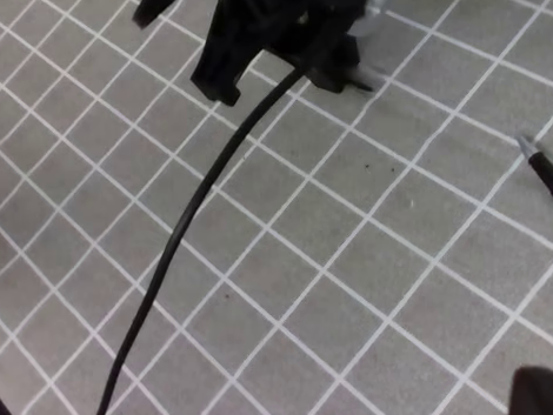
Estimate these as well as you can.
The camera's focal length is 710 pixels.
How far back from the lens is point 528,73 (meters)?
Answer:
0.348
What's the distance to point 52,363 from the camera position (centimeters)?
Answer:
37.2
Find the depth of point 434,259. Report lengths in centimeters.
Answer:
32.7
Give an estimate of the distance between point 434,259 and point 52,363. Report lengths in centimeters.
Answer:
20.3
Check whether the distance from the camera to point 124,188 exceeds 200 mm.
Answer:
Yep.
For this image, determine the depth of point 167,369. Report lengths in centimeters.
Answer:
34.8
